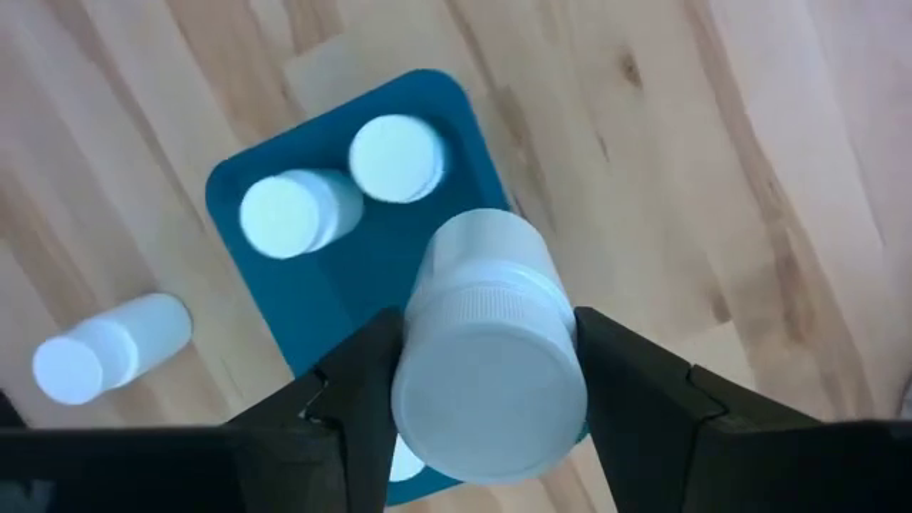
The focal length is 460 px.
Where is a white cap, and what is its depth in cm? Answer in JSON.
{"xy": [396, 151], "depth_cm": 19.1}
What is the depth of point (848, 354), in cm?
26.8
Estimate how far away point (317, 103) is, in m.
0.259
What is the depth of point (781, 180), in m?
0.252
